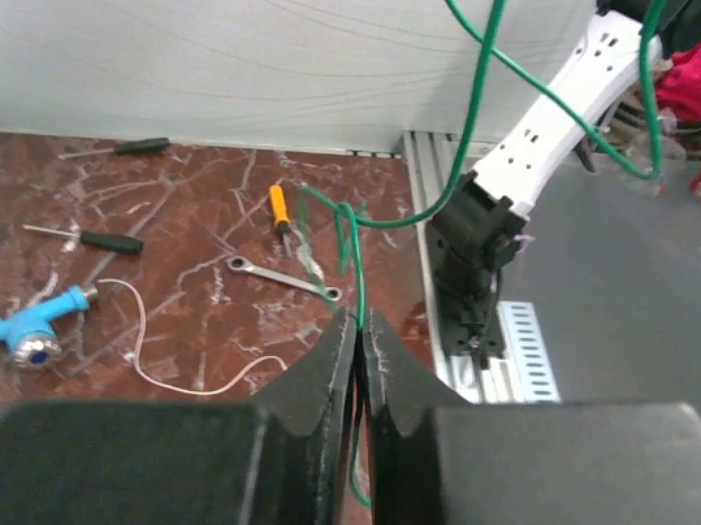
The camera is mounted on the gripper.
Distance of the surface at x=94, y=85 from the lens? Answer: Approx. 73.6 centimetres.
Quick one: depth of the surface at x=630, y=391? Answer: Approx. 53.4 centimetres.
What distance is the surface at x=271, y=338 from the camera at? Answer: Approx. 54.1 centimetres.
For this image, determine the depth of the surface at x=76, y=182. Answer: Approx. 66.7 centimetres.
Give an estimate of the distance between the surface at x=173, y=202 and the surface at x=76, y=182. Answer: Approx. 13.3 centimetres.
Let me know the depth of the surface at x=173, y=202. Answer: Approx. 66.0 centimetres.
